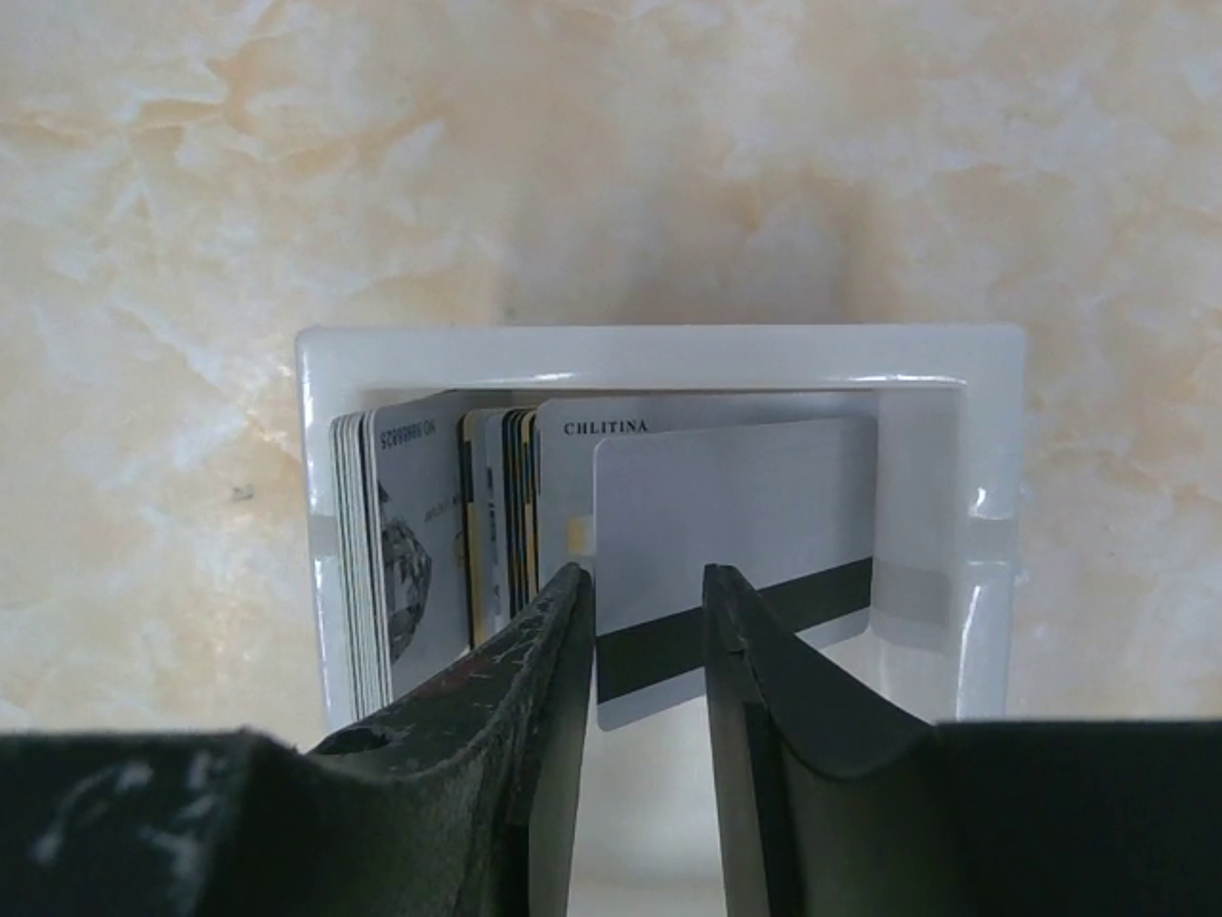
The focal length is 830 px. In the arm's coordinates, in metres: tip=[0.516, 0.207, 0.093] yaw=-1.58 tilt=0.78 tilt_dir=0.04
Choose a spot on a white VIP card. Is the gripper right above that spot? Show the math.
White VIP card: pixel (747, 497)
Going straight down, the gripper lands at: (650, 577)
Error right in the image ≈ 0.018 m
Error up in the image ≈ 0.012 m
Image right, in the arm's axes = (cos(yaw), sin(yaw)) = (cos(-1.58), sin(-1.58)) = (-0.009, -1.000)
Image up, in the arm's axes = (-sin(yaw), cos(yaw)) = (1.000, -0.009)
Move = error right × image right + error up × image up = 0.018 × (-0.009, -1.000) + 0.012 × (1.000, -0.009) = (0.012, -0.018) m
Goal = tip + move = (0.516, 0.207) + (0.012, -0.018) = (0.528, 0.189) m
Length of the move = √(0.012² + (-0.018)²) = 0.022 m
Lined up (within 0.02 m)? 0.022 ≥ 0.02, so no
